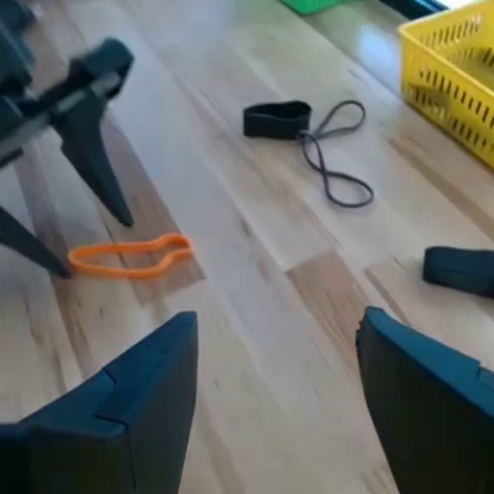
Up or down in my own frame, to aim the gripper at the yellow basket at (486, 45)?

up

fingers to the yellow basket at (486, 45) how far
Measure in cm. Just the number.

40.4

